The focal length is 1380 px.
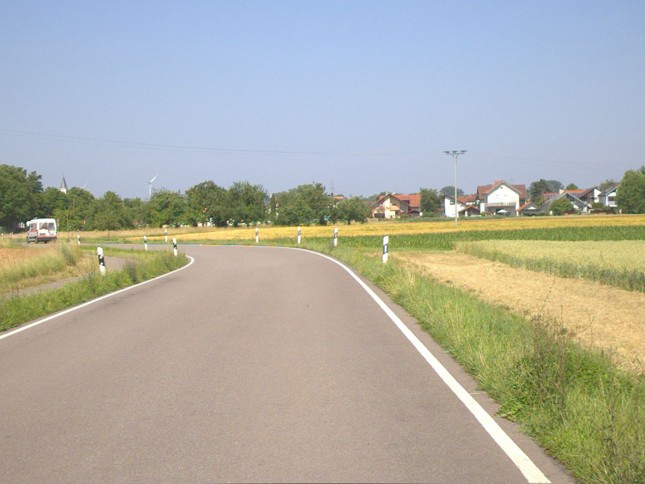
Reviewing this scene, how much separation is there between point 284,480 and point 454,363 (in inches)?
257

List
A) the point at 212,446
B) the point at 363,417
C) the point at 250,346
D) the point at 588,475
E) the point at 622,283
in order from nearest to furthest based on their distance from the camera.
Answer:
the point at 588,475 → the point at 212,446 → the point at 363,417 → the point at 250,346 → the point at 622,283

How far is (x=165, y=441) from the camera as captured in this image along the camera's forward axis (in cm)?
944

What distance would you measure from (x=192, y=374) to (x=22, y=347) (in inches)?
194

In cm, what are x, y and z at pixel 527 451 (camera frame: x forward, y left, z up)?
(903, -134, -136)

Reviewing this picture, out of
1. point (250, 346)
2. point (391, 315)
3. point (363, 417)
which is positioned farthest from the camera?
point (391, 315)

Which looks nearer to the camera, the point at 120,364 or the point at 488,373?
the point at 488,373

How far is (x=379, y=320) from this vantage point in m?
20.1

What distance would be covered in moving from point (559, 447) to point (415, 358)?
6.09m

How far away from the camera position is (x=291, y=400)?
11.6 m

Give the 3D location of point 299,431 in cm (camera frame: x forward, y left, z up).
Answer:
(991, 17, -135)

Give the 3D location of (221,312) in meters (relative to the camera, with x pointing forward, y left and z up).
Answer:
(22.13, 1.61, -1.12)

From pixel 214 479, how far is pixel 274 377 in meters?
5.16

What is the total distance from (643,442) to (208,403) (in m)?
4.12

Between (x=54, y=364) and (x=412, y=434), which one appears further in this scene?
(x=54, y=364)

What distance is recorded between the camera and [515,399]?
10.9 metres

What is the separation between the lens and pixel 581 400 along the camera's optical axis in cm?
1005

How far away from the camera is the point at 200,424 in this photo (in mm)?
10103

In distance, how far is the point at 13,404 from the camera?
11.7 meters

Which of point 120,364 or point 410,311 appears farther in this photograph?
point 410,311

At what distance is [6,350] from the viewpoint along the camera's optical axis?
17198 millimetres

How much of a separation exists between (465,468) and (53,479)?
2484mm

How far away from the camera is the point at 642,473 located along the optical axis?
23.3 feet
